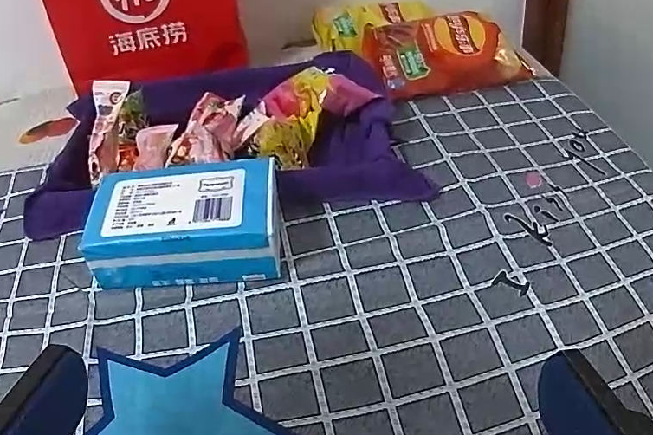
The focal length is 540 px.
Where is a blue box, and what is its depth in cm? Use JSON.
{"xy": [199, 223], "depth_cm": 39.4}
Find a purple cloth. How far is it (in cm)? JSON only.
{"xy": [353, 158], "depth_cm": 51.5}
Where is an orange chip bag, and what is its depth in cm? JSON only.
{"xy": [455, 52], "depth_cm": 59.2}
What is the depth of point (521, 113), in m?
0.565
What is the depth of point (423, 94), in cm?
59.7
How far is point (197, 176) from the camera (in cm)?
43.3
